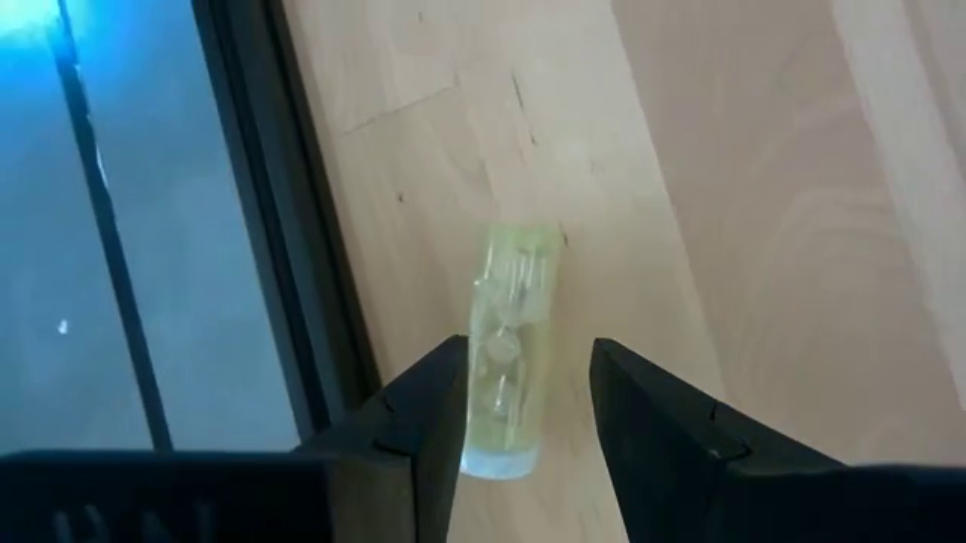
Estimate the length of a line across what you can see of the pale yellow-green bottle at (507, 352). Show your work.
Physical span ≈ 7.0 cm
Opposite edges: (492, 478), (523, 226)
Span in the image = √((523 - 492)² + (478 - 226)²) = 254 px
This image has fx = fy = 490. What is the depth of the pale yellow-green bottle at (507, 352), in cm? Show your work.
Distance = focal length × physical span / span in the image = 490 × 7.0 / 254 = 13.5 cm
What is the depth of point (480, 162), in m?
0.14
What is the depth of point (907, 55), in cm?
11.2
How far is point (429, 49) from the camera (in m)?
0.15
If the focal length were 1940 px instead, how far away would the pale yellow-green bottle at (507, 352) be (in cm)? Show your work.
Distance = focal length × physical span / span in the image = 1940 × 7.0 / 254 = 53.5 cm
